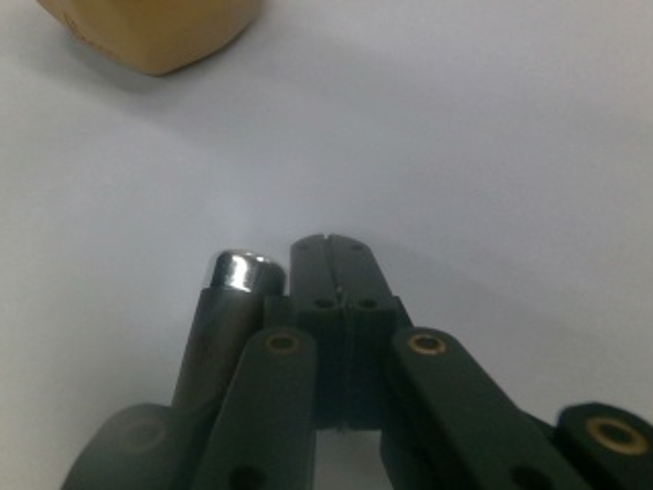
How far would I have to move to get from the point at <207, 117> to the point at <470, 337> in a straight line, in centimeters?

They're about 10.1 centimeters apart.

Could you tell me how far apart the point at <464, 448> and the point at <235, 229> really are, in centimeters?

It's about 8.7 centimeters.

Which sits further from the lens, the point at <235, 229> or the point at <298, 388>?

The point at <235, 229>, I'd say.

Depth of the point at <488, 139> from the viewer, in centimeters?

13.5 centimeters from the camera.

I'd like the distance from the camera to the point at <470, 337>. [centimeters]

11.0 centimeters from the camera.

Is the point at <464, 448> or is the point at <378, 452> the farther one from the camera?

The point at <378, 452> is the farther one.

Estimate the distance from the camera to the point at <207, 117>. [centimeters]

Close to 13.9 centimeters.

